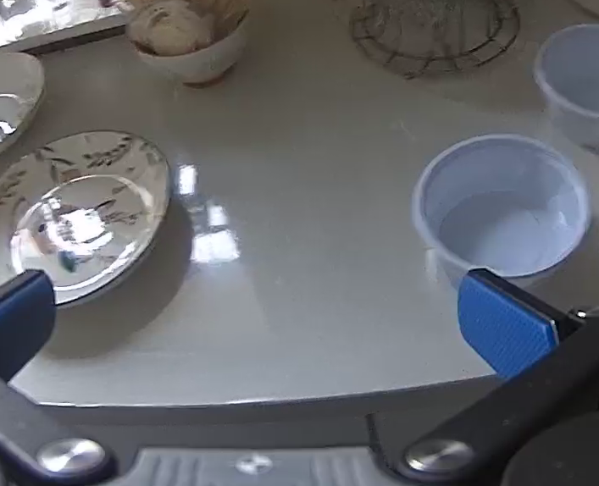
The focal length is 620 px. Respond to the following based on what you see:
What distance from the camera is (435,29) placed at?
0.514 meters

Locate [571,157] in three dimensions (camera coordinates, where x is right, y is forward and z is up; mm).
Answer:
(220, 469, 61)

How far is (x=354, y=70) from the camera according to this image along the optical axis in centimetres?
57.2

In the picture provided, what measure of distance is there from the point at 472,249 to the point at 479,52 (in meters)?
0.219

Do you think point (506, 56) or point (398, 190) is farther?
point (506, 56)

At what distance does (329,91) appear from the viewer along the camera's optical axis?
560 mm

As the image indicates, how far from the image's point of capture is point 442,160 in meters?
0.428

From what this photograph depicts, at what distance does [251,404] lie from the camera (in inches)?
15.69

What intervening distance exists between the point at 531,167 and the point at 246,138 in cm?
24.6

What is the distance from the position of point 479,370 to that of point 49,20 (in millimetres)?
645

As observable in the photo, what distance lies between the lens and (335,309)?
43.2 cm

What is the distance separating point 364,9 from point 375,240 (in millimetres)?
291

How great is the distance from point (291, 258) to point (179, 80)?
222 mm

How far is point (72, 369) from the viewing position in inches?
17.02

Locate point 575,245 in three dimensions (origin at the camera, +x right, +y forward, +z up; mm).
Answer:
(172, 366, -8)

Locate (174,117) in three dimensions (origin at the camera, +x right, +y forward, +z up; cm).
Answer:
(-11.9, 57.7, 11.8)

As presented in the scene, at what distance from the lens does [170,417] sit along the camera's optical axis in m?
0.408

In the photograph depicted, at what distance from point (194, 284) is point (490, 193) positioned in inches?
8.98

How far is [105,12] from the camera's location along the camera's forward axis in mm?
677

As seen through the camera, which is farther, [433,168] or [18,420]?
[433,168]

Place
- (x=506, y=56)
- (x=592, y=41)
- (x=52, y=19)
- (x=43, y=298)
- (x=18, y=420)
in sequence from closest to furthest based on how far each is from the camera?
(x=18, y=420) < (x=43, y=298) < (x=592, y=41) < (x=506, y=56) < (x=52, y=19)

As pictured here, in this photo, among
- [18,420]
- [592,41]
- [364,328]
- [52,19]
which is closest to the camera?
[18,420]

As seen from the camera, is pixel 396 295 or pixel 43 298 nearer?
pixel 43 298
